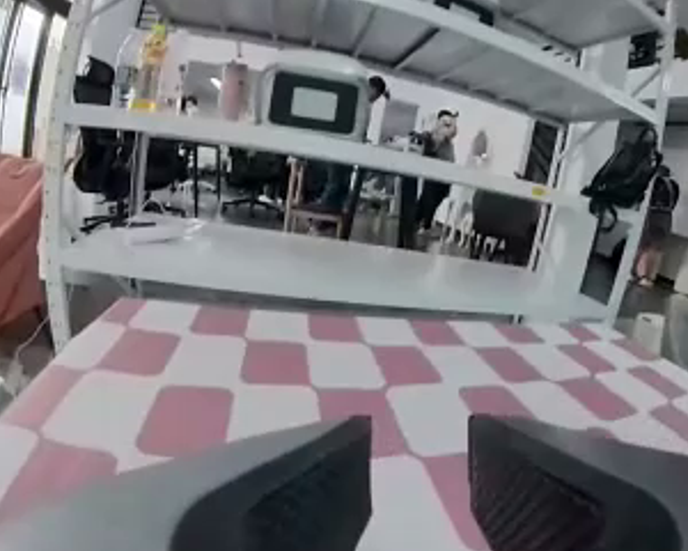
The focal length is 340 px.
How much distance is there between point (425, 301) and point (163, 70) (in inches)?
37.54

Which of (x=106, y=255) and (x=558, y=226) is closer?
(x=106, y=255)

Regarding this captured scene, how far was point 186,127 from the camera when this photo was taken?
2.671 ft

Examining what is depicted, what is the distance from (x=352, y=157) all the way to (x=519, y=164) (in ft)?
11.769

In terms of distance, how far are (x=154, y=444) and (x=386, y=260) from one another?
1.178 metres

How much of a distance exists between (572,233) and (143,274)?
185.5 cm

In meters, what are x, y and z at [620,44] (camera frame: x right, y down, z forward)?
(1.452, -1.278, 1.261)

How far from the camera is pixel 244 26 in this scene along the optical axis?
1165 mm

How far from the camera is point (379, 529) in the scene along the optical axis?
0.194 meters

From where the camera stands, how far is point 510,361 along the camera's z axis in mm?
411

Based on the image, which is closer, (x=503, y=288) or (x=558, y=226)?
(x=503, y=288)

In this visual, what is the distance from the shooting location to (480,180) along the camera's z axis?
3.104 ft

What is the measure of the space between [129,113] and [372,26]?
768 mm

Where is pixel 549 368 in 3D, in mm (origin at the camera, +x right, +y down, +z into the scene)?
(265, 129, 398)

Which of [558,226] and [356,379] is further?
[558,226]

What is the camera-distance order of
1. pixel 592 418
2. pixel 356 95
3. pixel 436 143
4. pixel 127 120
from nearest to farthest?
pixel 592 418, pixel 127 120, pixel 356 95, pixel 436 143

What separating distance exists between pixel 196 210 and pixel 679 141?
628.0cm

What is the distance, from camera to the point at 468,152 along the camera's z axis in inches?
179.20

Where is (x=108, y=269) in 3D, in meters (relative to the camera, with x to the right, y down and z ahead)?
(-0.608, -0.008, 0.849)

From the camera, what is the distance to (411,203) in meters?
2.172

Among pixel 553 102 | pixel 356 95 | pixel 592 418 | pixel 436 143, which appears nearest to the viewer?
pixel 592 418

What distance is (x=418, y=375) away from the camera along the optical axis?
1.217 feet

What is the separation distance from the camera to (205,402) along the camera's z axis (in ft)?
0.957
